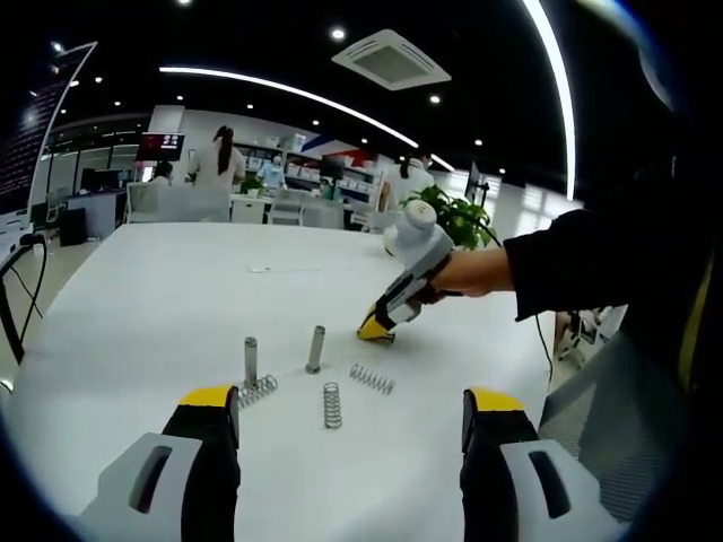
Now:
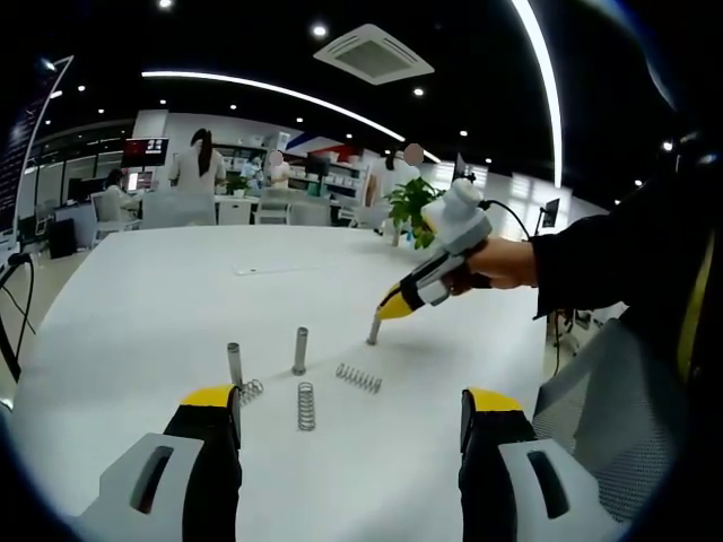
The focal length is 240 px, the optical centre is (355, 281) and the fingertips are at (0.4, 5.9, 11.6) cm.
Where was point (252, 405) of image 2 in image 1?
[265, 401]
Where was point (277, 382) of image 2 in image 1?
[290, 379]
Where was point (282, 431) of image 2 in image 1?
[293, 429]
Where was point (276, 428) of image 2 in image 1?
[287, 425]
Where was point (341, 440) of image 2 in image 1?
[352, 440]
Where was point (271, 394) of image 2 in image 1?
[284, 391]
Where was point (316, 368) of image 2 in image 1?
[331, 367]
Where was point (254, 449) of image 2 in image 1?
[264, 446]
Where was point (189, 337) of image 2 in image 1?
[201, 330]
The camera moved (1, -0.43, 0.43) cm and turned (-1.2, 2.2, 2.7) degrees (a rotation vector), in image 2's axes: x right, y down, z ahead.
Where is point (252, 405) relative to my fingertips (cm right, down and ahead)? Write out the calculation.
Same point in image 1: (265, 401)
Lens distortion: too large to triangulate
Estimated depth ≈ 19.5 cm
Right of the camera ≈ -10.0 cm
Down from the camera ≈ 12.0 cm
Offset = (right, down, depth) - fingertips = (-10.0, 12.0, 19.5) - (0.4, 5.9, 11.6) = (-10.4, 6.1, 7.9) cm
Between the fingers? no
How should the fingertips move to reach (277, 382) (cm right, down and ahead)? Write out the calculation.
Same point in image 1: (290, 379)
Lens distortion: small
With the camera's turn undone = (290, 379) rotated by (1.2, -2.2, -2.7) degrees = (285, 377)
Disparity in x = 285 - 277 = 8 px, too small to triangulate
Estimated depth ≈ 23.3 cm
Right of the camera ≈ -8.5 cm
Down from the camera ≈ 10.9 cm
Offset = (right, down, depth) - fingertips = (-8.5, 10.9, 23.3) - (0.4, 5.9, 11.6) = (-8.9, 5.0, 11.7) cm
Between the fingers? no
